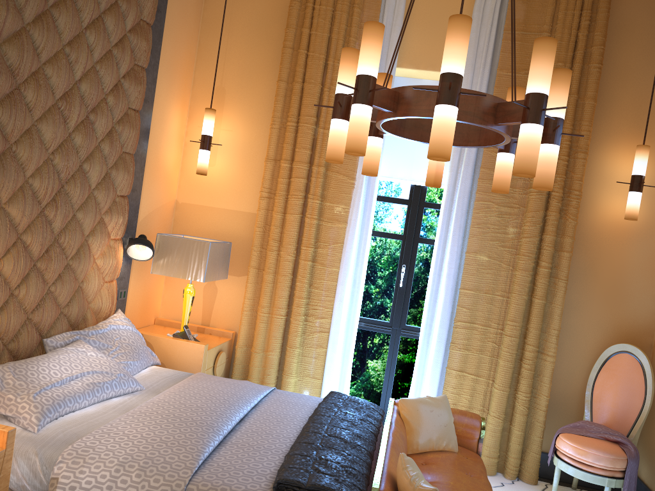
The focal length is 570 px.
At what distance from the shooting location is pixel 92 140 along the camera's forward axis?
3363mm

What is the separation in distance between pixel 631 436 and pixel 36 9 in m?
4.46

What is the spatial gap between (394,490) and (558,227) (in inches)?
101

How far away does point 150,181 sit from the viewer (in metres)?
4.35

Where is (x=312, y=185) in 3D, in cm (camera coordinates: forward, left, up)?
(443, 12, 56)

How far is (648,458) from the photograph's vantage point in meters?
4.03

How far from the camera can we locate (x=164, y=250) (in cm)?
412

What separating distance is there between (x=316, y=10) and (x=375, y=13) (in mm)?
452

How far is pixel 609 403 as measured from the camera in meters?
4.05

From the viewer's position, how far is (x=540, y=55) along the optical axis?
2.18m

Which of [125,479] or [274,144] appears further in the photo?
[274,144]

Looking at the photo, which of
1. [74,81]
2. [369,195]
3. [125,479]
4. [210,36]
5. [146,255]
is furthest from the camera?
[210,36]

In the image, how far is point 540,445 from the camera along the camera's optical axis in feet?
13.7

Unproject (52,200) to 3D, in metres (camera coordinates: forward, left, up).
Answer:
(3.13, 1.52, 0.32)

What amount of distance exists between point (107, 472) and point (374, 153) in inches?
76.2

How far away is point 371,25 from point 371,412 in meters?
2.21

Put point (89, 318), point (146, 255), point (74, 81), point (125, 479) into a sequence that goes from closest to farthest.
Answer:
point (125, 479) < point (74, 81) < point (89, 318) < point (146, 255)

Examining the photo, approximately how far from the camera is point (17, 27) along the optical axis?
105 inches

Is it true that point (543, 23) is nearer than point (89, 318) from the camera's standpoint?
No

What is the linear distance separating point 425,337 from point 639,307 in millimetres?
1605

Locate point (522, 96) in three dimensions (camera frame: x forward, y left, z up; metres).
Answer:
(2.85, -0.98, 0.81)

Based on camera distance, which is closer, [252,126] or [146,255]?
[146,255]

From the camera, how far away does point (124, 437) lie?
2534 mm
